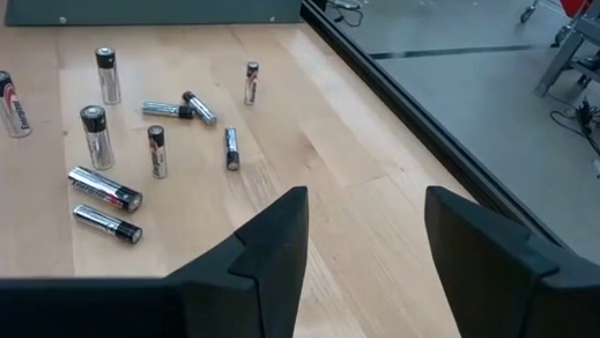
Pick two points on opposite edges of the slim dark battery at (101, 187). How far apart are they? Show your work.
Real size ≈ 5.3 cm
Edges: (70, 173), (139, 205)
Apparent size = √((139 - 70)² + (205 - 173)²) = 76 px
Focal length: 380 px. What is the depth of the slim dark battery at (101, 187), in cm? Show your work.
Distance = focal length × real size / apparent size = 380 × 5.3 / 76 = 26.5 cm
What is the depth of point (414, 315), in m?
0.24
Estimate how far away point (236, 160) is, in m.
0.30
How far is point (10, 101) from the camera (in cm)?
25.8
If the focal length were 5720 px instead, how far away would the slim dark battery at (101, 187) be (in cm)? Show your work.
Distance = focal length × real size / apparent size = 5720 × 5.3 / 76 = 398.9 cm
